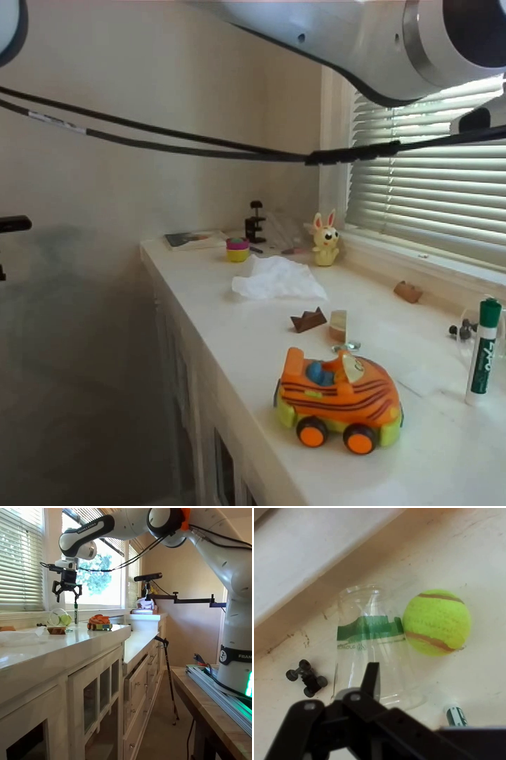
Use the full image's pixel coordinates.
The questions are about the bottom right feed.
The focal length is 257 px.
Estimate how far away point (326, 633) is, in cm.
27.8
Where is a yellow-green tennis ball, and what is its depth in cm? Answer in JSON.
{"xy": [437, 622], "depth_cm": 21.0}
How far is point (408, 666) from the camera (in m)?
0.277
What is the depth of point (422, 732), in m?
0.086
